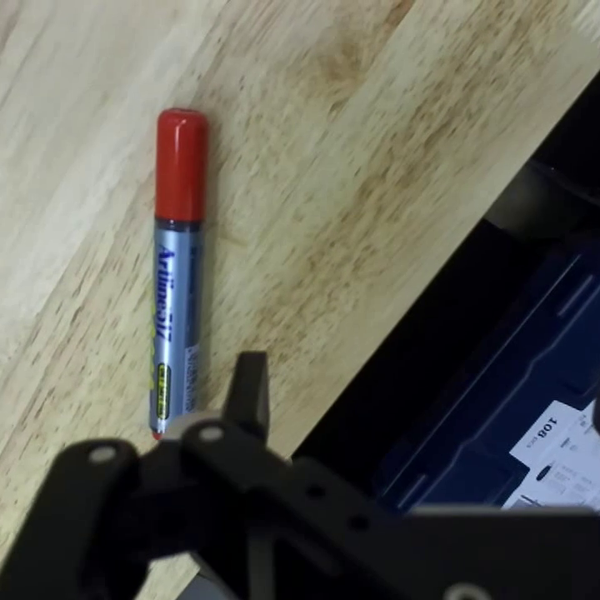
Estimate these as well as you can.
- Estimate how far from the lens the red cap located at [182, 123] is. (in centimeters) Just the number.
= 20.1
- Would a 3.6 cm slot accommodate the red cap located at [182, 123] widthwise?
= Yes.
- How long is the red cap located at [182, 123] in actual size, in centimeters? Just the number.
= 3.7
